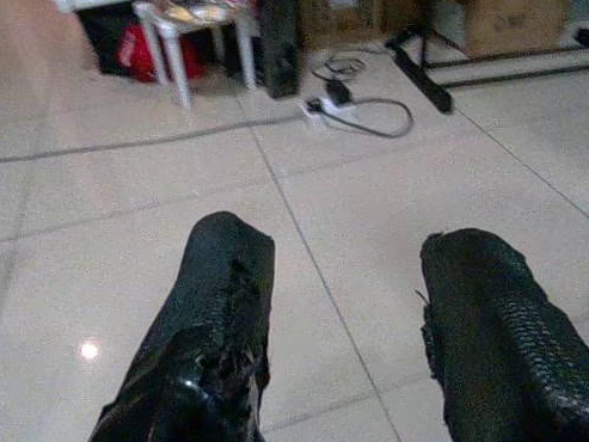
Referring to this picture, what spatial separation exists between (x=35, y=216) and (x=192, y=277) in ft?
3.609

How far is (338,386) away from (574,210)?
578 mm

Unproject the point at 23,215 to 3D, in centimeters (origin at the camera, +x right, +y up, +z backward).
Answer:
(-57.1, 1.3, -104.5)

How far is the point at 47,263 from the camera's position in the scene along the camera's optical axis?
0.939 metres

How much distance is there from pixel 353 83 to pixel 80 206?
2.565ft

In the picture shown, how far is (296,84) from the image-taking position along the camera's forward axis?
131.9 cm

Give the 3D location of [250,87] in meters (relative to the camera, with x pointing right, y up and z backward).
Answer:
(-0.124, 0.380, -1.369)

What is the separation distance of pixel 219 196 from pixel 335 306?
1.217ft

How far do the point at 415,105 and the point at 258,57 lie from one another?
45.3 centimetres

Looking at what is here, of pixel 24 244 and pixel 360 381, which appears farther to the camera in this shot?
pixel 24 244

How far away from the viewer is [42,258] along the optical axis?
0.948m

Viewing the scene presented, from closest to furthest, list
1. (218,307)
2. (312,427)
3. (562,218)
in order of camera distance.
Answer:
(218,307) < (312,427) < (562,218)

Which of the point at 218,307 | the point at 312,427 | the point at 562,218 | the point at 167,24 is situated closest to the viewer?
the point at 218,307

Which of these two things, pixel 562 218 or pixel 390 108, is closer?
pixel 562 218

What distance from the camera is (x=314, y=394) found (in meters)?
0.701

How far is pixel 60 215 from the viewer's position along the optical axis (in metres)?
1.033

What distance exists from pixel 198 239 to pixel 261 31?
126.5 cm

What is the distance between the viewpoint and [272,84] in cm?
130.4

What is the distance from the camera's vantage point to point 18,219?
1036 millimetres

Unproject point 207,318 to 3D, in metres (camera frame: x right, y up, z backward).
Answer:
(-0.011, -0.013, -0.065)

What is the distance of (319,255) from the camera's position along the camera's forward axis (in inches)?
34.97

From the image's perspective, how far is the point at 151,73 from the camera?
142.0 centimetres
